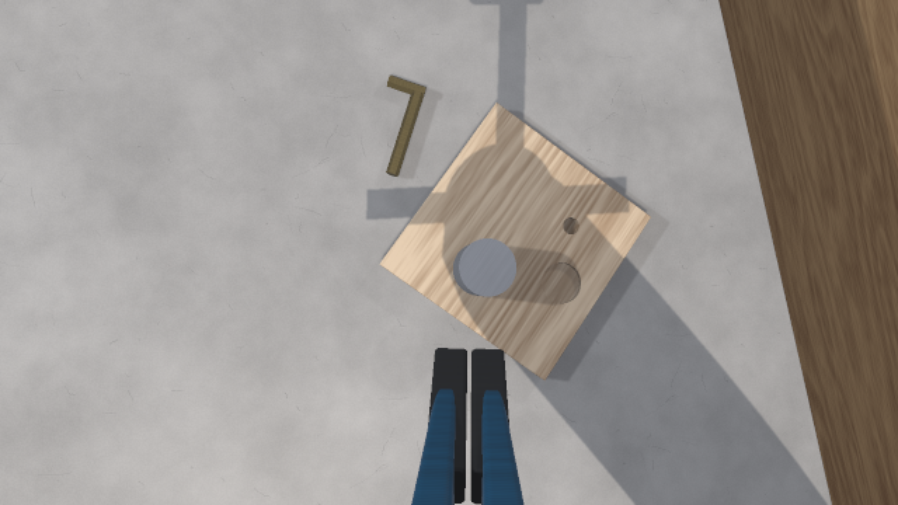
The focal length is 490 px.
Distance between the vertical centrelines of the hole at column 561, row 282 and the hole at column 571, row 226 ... 3.5 cm
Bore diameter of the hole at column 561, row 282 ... 2.5 cm
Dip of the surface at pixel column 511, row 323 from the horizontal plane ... 0°
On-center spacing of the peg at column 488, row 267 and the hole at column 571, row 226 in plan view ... 6.3 cm
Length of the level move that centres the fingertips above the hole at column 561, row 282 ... 8.5 cm
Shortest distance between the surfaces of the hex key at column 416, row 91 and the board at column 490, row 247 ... 2.2 cm
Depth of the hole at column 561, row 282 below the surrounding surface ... 0.3 cm
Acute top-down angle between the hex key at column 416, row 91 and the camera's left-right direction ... 73°
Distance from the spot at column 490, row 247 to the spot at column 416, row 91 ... 10.9 cm
